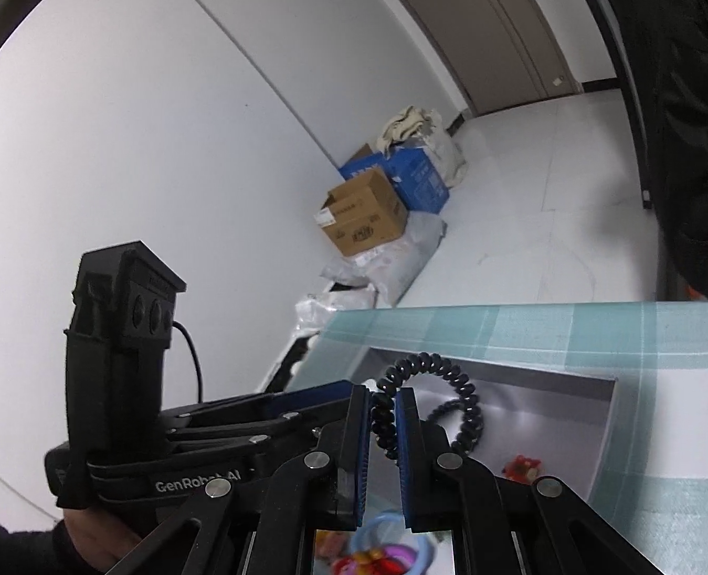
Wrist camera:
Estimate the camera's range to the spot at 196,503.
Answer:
~2.2 in
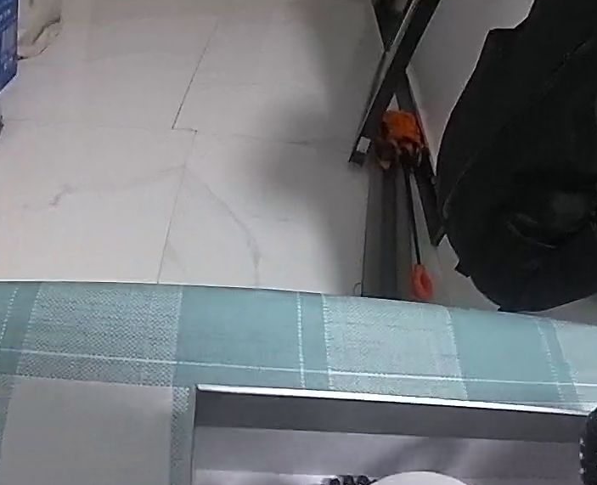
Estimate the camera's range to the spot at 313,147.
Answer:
~45.2 in
